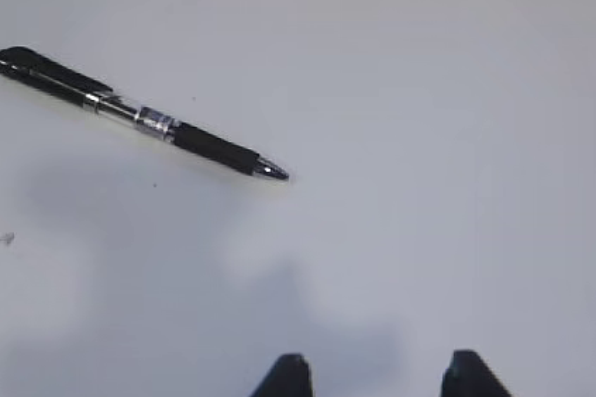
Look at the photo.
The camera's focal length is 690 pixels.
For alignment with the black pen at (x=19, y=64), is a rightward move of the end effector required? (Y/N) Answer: N
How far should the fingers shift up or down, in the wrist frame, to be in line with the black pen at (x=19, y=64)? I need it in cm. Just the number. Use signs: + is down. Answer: -1.2
